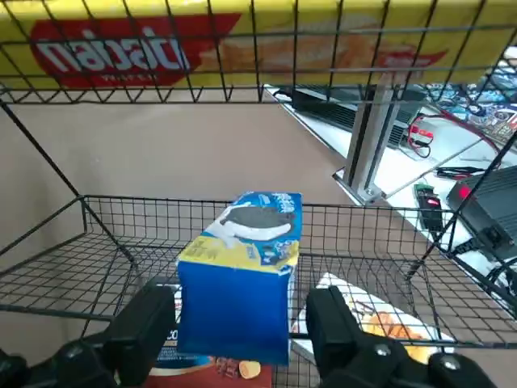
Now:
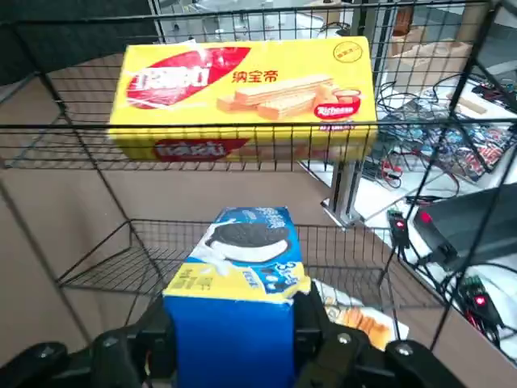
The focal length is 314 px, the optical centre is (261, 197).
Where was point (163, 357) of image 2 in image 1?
on the gripper
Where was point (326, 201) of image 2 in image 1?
[340, 173]
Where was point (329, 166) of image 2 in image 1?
[341, 132]
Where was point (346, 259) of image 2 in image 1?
[365, 249]
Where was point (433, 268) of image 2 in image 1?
[475, 258]
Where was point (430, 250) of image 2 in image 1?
[472, 236]
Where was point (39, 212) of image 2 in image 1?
out of view
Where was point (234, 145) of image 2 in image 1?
[205, 37]
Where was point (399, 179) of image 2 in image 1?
[428, 146]
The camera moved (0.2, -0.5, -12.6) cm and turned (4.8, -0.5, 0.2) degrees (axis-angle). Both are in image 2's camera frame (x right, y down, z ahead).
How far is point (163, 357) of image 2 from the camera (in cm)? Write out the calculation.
Same point in image 1: it moves with the camera, so can't triangulate
Depth: about 11.0 cm
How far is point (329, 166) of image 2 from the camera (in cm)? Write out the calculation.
Same point in image 1: (341, 132)
Lens distortion: small
Without the rotation = (341, 132) rotated by (-4.8, 0.5, -0.2) degrees = (343, 159)
Shift in x = 343 - 329 = 14 px
Pixels from centre = 343 - 261 = 82 px
Depth = (focal length * move right - pixels from centre * move ahead) / shift = (314 * 0.2 - 82 * (-12.6)) / 14 = (62.8 - (-1033.2)) / 14 = 1096 / 14 = 78.3 cm
